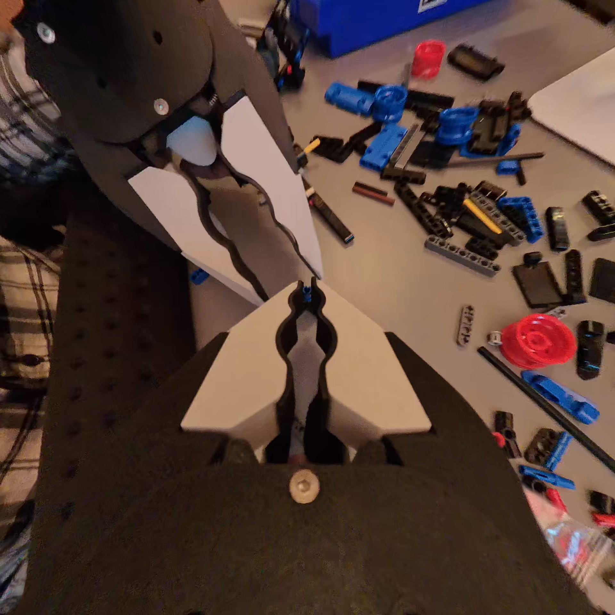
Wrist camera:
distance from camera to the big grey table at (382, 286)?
19.8 cm

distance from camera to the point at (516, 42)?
29.4 cm

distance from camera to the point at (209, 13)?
10.8 cm

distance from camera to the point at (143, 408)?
6.8 cm

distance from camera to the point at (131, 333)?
18.0 cm

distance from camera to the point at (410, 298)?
19.2 cm

